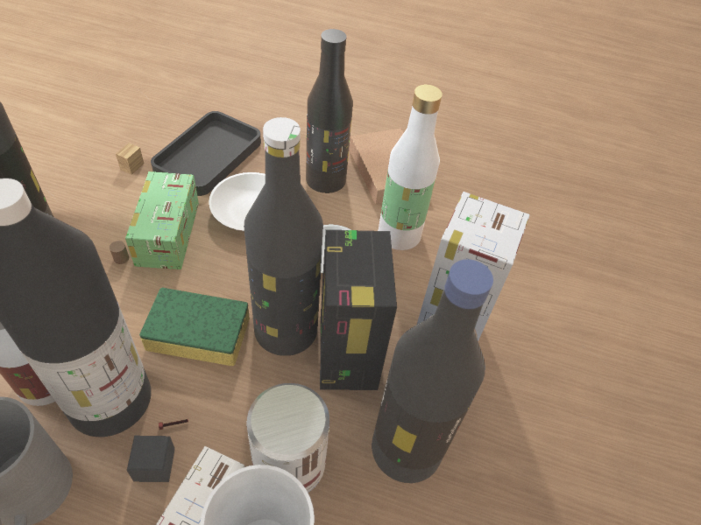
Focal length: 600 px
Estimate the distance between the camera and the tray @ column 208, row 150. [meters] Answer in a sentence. Its depth is about 0.907 meters.
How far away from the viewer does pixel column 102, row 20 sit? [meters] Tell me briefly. Depth: 1.111 meters.
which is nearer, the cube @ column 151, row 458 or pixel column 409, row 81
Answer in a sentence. That would be the cube @ column 151, row 458.
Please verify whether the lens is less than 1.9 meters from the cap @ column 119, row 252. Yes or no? Yes
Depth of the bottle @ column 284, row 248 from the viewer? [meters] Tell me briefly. Somewhere near 0.553 meters.
